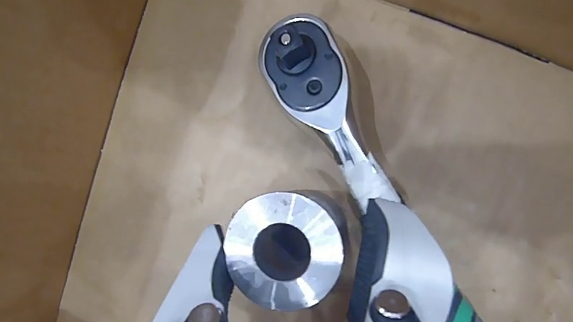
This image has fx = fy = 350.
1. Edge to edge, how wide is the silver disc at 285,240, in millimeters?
about 37 mm
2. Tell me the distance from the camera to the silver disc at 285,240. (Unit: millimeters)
about 111 mm
